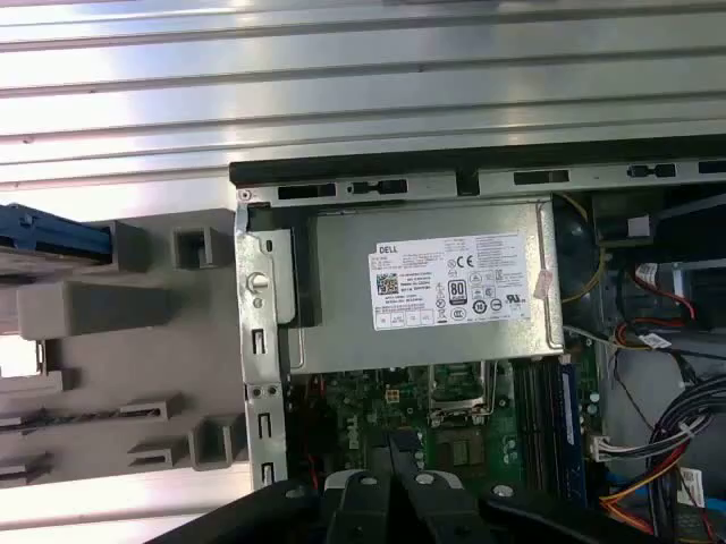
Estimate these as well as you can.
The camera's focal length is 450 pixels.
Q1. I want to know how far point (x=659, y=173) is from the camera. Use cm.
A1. 21.6 cm

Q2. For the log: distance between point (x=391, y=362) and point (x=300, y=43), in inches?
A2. 11.9 in

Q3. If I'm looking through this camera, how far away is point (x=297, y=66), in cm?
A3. 38.3 cm

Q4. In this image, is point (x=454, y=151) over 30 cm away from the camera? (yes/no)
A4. No

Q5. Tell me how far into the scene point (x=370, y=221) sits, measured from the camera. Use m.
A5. 0.220 m

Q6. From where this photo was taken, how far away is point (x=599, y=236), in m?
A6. 0.314 m

